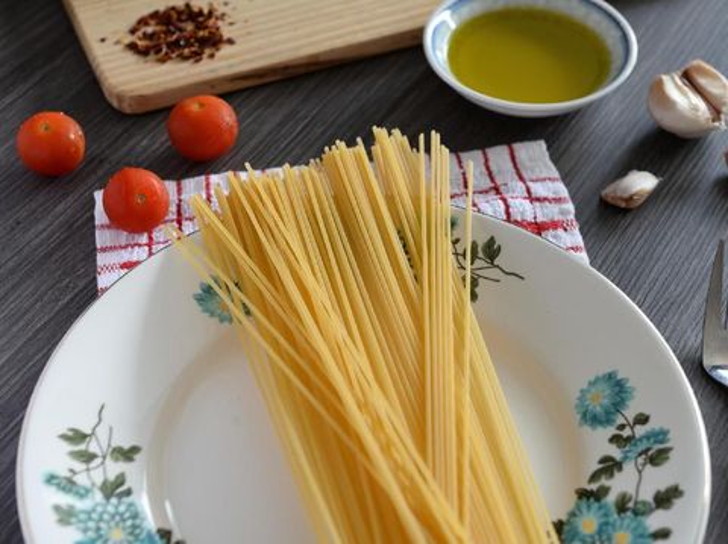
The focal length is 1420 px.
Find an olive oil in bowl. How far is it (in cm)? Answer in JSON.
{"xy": [528, 56], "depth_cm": 61.4}
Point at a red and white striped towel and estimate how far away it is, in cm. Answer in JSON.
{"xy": [495, 196], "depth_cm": 57.3}
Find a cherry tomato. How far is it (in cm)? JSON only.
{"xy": [202, 128], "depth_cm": 57.4}
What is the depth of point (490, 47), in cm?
61.6
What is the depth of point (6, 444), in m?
0.500
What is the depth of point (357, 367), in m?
0.453
